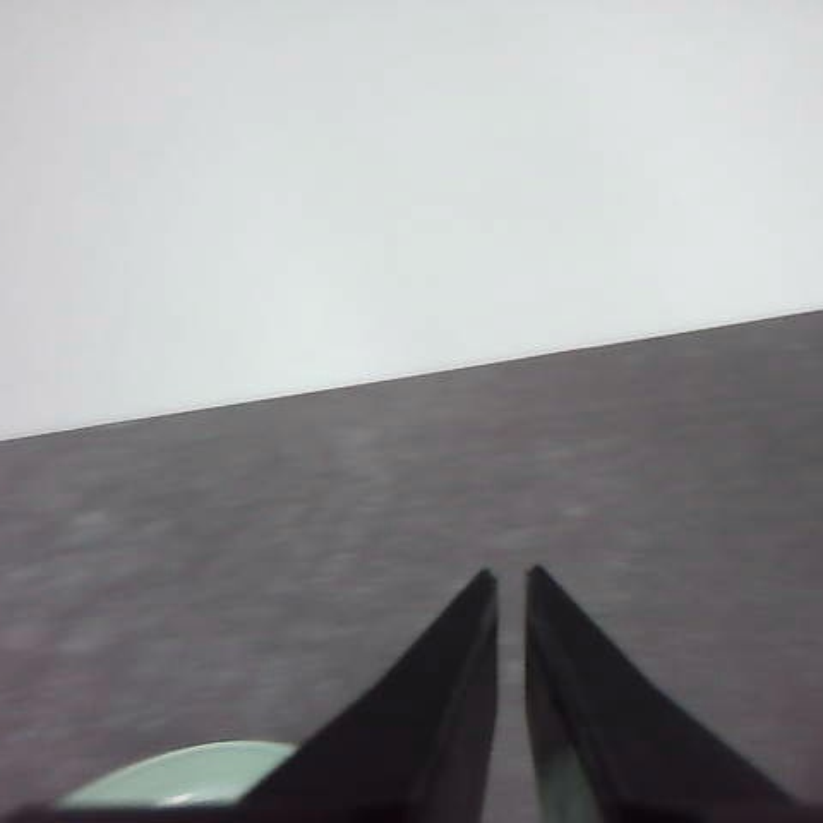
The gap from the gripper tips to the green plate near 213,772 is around 29.0 cm.
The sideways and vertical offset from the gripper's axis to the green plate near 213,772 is 13.1 cm to the left and 20.3 cm down.
